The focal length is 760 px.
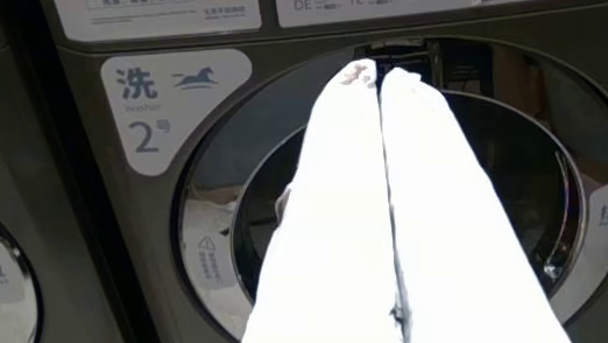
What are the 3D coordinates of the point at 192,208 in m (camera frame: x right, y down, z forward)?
(-0.128, 0.041, 0.878)

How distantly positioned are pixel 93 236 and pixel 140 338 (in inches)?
9.39

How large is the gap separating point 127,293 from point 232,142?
37.1 cm

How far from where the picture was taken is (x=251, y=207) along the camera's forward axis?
88.5 cm

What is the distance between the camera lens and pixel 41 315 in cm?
100.3

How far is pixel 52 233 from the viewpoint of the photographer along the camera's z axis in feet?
3.035

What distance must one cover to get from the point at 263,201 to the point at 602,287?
1.529 feet

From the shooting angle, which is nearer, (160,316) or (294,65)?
(294,65)

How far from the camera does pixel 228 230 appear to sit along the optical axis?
0.902 m

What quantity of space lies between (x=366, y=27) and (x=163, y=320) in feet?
1.684

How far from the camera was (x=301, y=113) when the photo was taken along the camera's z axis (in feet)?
2.525

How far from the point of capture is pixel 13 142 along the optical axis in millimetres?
833

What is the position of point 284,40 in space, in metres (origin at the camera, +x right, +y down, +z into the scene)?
(-0.019, -0.127, 0.731)

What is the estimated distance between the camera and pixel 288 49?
2.419 ft

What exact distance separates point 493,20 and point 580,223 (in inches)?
12.46

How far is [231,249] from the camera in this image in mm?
917

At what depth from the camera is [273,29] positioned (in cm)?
72.3

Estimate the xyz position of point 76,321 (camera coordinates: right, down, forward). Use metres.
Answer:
(-0.304, 0.198, 1.025)

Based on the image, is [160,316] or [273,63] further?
[160,316]

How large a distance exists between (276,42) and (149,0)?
12.5 centimetres
